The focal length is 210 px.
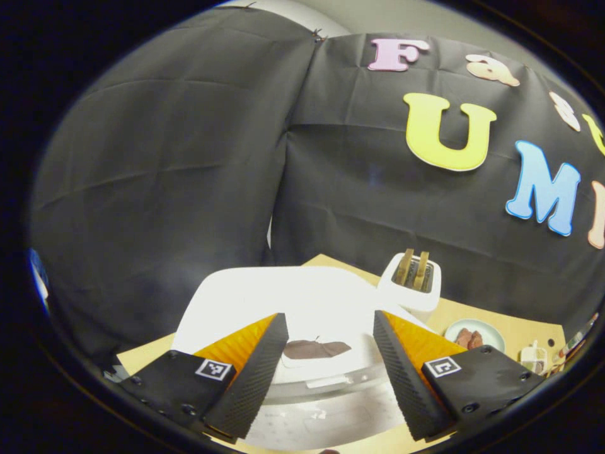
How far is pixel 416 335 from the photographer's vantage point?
9.5 cm

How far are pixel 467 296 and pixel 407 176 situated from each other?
1.919 feet

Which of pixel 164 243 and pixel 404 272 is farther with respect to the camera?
pixel 164 243

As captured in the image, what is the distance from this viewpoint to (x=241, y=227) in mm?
823

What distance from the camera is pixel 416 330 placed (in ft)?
0.333

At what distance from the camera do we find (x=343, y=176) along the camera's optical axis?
727mm

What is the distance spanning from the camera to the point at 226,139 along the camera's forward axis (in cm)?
65.8

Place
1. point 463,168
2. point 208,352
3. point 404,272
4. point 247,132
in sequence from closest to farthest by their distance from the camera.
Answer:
point 208,352 → point 404,272 → point 463,168 → point 247,132

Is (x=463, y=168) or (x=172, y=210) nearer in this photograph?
(x=463, y=168)

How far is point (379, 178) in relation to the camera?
25.77 inches

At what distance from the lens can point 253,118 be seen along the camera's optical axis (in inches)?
27.18

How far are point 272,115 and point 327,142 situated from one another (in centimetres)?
29.0

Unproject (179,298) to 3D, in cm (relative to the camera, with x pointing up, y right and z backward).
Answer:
(-33.6, -53.1, -69.0)

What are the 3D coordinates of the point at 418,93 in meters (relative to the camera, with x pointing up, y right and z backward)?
(0.566, 0.403, -0.484)

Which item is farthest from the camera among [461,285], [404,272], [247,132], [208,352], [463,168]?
[247,132]

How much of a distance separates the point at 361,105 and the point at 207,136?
1.925ft

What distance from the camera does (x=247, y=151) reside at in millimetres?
734

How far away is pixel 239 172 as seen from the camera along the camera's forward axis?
74.4 centimetres

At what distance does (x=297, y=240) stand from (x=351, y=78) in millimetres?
871

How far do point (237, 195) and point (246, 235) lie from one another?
201 mm

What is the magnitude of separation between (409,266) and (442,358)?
1.290ft

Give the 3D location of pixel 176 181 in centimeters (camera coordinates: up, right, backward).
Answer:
(17.5, -44.2, -58.6)

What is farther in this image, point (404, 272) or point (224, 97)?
point (224, 97)
